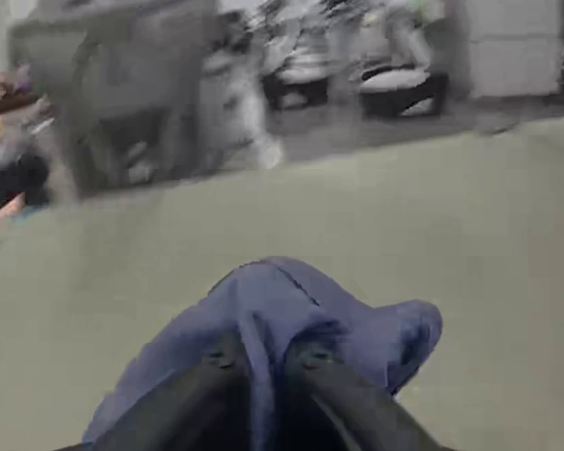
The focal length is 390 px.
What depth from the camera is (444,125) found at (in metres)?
2.549

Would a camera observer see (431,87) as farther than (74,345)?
Yes

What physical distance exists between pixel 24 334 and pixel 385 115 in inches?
106.86

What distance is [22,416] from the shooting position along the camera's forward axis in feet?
1.168

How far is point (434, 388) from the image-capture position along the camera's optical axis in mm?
362

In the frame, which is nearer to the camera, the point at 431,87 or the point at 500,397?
the point at 500,397

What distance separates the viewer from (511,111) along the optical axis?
265.0cm

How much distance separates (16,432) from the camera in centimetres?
33.6

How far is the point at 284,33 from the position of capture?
3250 mm

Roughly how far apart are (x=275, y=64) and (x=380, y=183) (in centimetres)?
298.3

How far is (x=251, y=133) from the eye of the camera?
2.925 m

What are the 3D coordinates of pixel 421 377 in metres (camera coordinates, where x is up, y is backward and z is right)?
(-0.163, -0.376, 0.145)

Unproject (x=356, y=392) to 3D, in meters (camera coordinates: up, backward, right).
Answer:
(-0.037, -0.080, 0.016)

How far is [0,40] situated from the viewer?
4636mm

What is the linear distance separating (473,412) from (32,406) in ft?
1.572

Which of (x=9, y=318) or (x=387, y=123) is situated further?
(x=387, y=123)

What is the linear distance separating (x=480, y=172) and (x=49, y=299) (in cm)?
86.7

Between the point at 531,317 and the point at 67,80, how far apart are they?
97.8 centimetres

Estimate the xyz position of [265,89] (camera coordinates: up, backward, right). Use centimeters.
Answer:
(123.8, -337.3, -15.2)

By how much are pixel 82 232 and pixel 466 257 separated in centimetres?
72.9

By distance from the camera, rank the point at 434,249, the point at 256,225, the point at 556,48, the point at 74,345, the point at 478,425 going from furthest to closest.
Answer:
the point at 556,48
the point at 256,225
the point at 434,249
the point at 74,345
the point at 478,425

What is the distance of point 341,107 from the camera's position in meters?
3.257

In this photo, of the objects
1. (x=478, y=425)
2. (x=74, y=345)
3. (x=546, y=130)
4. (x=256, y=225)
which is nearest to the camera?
(x=478, y=425)
